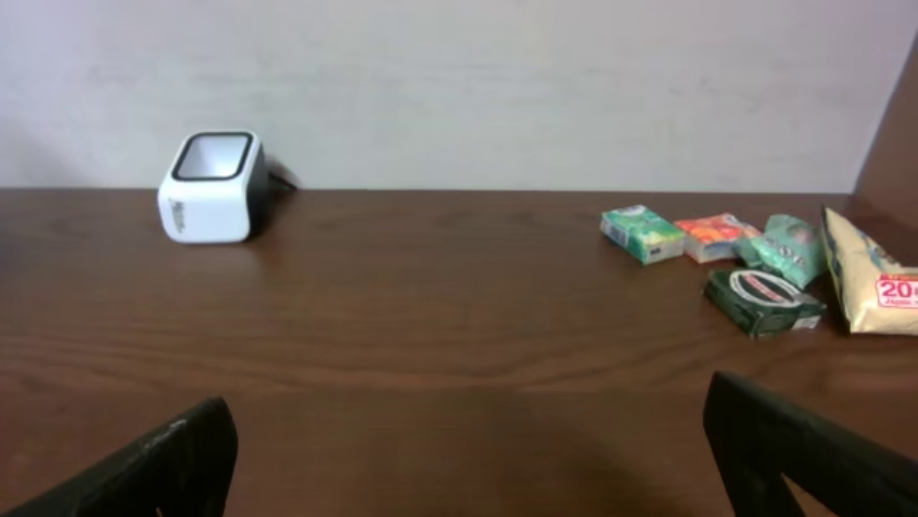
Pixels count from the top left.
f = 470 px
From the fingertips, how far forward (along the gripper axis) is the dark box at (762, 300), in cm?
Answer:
26.1 centimetres
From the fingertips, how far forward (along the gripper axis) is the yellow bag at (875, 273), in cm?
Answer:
26.3 centimetres
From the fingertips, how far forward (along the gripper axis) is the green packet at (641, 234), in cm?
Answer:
36.1 centimetres
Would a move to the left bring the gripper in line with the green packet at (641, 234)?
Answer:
no
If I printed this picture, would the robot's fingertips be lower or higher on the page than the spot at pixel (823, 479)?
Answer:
higher
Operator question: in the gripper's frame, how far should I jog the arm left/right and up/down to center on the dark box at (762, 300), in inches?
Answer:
right 9.9 inches / down 4.7 inches
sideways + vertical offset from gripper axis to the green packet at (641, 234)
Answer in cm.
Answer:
right 18.4 centimetres / down 10.2 centimetres
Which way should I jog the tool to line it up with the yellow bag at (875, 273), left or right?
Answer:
right
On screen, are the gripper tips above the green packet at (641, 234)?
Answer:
no
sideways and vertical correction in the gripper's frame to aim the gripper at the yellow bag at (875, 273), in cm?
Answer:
right 33.7 centimetres / down 9.6 centimetres
